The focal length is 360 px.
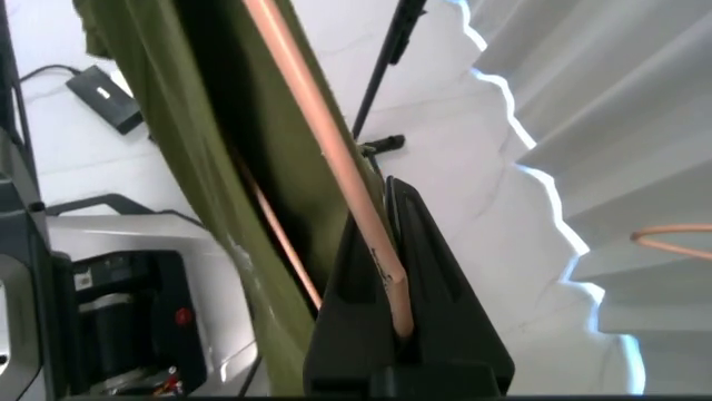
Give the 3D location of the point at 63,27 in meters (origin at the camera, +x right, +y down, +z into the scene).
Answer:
(-0.869, -0.514, 1.075)

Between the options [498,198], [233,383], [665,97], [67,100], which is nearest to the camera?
[233,383]

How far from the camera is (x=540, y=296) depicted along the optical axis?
113.5 cm

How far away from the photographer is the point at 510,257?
1161mm

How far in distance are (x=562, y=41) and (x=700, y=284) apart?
750 mm

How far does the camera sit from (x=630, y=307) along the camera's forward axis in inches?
40.75

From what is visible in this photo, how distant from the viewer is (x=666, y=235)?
3.036 feet

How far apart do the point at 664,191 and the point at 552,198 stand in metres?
0.36

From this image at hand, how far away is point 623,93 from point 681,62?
13.6 cm

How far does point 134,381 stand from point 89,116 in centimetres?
72.8

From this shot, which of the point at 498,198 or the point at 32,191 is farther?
the point at 498,198

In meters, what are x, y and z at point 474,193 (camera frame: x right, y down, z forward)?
(0.408, -0.018, 1.213)

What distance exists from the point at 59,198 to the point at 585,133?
1.46m

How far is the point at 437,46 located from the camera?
1389 mm

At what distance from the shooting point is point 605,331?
3.582 ft

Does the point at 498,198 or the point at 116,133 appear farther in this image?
the point at 498,198

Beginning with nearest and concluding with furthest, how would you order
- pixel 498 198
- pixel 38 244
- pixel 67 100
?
pixel 38 244 < pixel 67 100 < pixel 498 198

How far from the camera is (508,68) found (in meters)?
1.31

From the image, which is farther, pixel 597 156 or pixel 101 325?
pixel 597 156

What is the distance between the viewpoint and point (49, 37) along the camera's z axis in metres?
1.05

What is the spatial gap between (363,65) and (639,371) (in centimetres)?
132.7

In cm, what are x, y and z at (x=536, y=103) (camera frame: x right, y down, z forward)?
(63.0, -32.8, 123.2)

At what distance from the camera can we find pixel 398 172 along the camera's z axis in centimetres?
118.1
